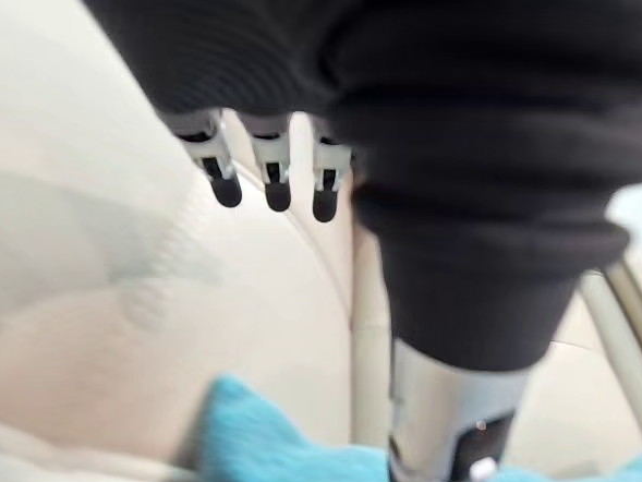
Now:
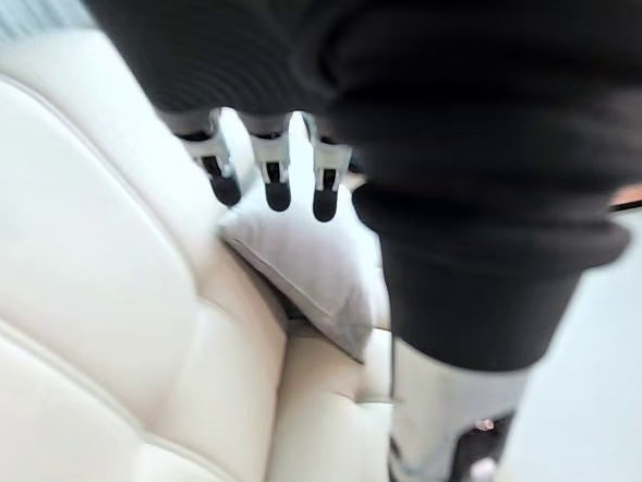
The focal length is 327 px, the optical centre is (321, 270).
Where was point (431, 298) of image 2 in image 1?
on the gripper
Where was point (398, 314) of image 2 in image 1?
on the gripper
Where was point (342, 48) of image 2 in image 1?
on the gripper
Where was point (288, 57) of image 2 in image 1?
on the gripper
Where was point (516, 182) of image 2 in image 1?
on the gripper
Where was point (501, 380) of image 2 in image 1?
on the gripper
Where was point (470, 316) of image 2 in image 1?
on the gripper
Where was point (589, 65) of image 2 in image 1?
on the gripper
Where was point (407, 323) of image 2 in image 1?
on the gripper
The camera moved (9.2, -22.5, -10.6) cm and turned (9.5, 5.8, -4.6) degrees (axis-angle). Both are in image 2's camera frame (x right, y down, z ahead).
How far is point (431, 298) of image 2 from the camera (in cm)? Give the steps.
Match in image 1: it moves with the camera, so can't triangulate
Depth ~ 6.1 cm
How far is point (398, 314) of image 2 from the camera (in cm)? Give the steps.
Match in image 1: it moves with the camera, so can't triangulate
Depth ~ 7.1 cm
